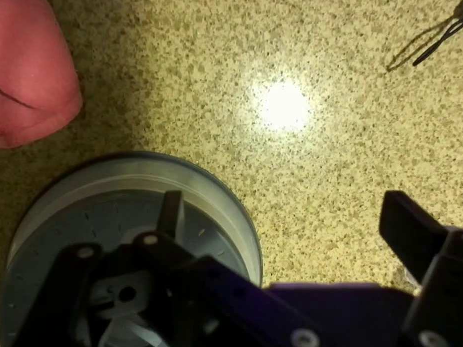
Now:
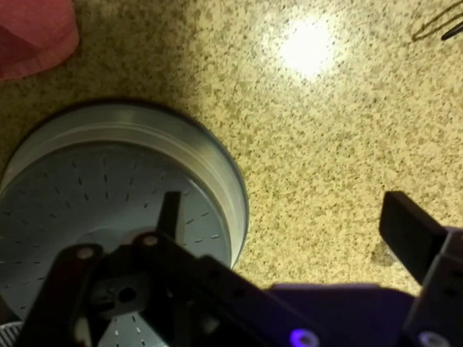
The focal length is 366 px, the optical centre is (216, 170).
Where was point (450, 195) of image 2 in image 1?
[453, 212]
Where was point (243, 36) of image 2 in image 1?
[234, 83]
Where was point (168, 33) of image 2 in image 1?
[165, 88]
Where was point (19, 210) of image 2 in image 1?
[33, 272]
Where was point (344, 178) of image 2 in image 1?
[349, 208]
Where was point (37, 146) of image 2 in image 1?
[47, 206]
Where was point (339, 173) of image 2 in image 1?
[344, 203]
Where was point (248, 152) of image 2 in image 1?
[253, 192]
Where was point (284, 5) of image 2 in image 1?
[268, 52]
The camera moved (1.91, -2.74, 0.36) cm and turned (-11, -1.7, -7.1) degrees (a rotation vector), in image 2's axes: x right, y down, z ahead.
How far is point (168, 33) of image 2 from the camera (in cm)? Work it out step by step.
Match in image 1: (165, 88)
Lens distortion: small
Corrected for the turn = (165, 88) rotated by (11, 1.7, 7.1) degrees = (189, 5)
Disparity in y = 5 - 33 = -28 px
Pixels from centre = 5 - 170 = -165 px
Depth = (focal length · move down - pixels from centre · move ahead) / disparity = (366 · (-2.74) - (-165) · 0.36) / (-28) = (-1002.84 - (-59.4)) / (-28) = -943.44 / (-28) = 33.7 cm
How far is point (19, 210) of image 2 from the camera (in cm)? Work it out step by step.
Match in image 1: (33, 272)
Lens distortion: small
Corrected for the turn = (33, 272) rotated by (11, 1.7, 7.1) degrees = (45, 177)
Disparity in y = 177 - 210 = -33 px
Pixels from centre = 177 - 170 = 7 px
Depth = (focal length · move down - pixels from centre · move ahead) / disparity = (366 · (-2.74) - 7 · 0.36) / (-33) = (-1002.84 - 2.52) / (-33) = -1005.36 / (-33) = 30.5 cm
